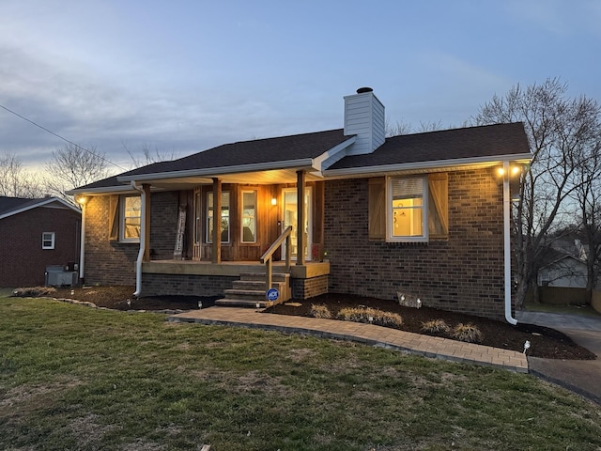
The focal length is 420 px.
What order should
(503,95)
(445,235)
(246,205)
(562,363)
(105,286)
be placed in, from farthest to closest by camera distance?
(503,95)
(105,286)
(246,205)
(445,235)
(562,363)

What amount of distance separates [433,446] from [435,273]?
628 cm

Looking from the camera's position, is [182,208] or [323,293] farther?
[182,208]

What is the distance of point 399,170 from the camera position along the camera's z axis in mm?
8953

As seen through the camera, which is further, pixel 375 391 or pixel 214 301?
pixel 214 301

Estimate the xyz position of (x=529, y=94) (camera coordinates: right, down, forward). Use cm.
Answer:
(1215, -696, 2217)

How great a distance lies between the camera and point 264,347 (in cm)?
548

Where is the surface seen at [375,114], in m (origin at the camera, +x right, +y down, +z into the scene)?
(2.03, -3.03, 11.36)

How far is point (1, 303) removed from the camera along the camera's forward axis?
9406 mm

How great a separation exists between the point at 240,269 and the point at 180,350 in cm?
408

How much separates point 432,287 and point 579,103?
60.1ft

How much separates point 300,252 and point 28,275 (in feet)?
55.0

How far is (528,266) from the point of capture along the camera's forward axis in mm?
26312

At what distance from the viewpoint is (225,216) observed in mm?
11258

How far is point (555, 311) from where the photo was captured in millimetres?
23500

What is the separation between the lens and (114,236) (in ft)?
44.1

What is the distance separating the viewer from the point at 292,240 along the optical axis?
35.2 ft

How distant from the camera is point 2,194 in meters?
36.2

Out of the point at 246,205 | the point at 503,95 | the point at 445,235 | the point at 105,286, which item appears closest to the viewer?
the point at 445,235

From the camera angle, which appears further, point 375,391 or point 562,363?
point 562,363

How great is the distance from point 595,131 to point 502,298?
18185mm

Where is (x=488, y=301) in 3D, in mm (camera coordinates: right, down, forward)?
(3817, 1532, 8461)

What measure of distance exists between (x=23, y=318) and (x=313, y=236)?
6179mm
